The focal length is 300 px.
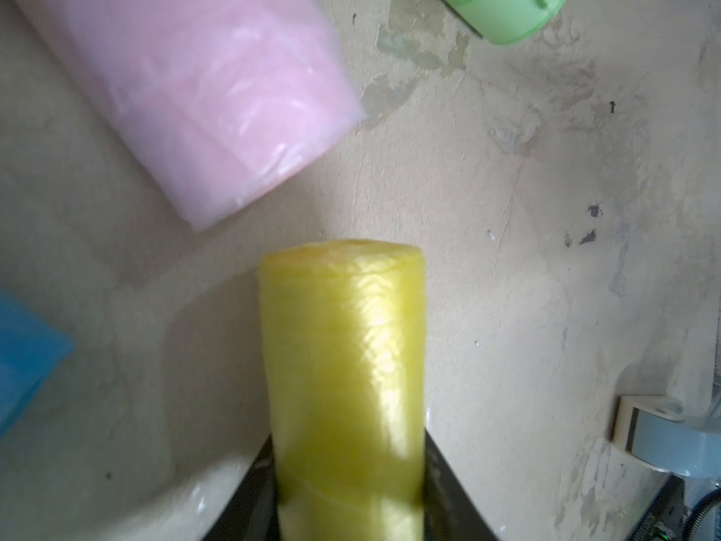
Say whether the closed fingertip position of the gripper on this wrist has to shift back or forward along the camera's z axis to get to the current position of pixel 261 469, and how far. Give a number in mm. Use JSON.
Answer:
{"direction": "back", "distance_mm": 23}

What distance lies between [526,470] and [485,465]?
45 millimetres

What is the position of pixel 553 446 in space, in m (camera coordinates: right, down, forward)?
(0.130, 0.111, 0.212)

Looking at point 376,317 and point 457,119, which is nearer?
point 376,317

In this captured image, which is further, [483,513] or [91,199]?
[483,513]

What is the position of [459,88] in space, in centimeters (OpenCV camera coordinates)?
(4.3, -7.5, 13.3)

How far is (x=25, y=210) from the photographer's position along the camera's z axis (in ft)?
0.220

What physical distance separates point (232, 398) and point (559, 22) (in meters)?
0.234

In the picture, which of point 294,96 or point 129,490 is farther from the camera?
point 129,490

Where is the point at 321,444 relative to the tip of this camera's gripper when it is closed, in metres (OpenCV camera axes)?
(-0.005, -0.014, -0.033)

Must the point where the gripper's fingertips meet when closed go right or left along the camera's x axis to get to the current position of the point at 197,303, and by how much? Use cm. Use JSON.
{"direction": "left", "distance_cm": 4.5}

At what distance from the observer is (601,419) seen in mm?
248

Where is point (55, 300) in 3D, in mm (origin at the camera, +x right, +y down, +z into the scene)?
(-74, 7, 71)

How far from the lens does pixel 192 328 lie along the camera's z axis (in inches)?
3.44

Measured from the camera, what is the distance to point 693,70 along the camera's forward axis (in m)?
0.279

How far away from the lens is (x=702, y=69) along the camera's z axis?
11.46 inches

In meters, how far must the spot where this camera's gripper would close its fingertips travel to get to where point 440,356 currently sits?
0.064

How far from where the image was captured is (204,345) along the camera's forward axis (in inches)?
3.53

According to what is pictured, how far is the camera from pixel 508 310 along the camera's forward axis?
0.169 meters

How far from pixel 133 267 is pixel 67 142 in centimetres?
3.1

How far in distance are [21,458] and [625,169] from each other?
1.104 ft

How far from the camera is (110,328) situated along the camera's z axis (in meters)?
0.077

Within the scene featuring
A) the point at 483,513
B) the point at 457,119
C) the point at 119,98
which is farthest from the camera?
the point at 483,513

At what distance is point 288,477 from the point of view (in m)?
0.069

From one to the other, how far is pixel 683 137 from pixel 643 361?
0.194m

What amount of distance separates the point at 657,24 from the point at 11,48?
0.368 metres

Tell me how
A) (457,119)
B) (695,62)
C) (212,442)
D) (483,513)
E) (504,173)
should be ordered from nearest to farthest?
1. (212,442)
2. (457,119)
3. (504,173)
4. (483,513)
5. (695,62)
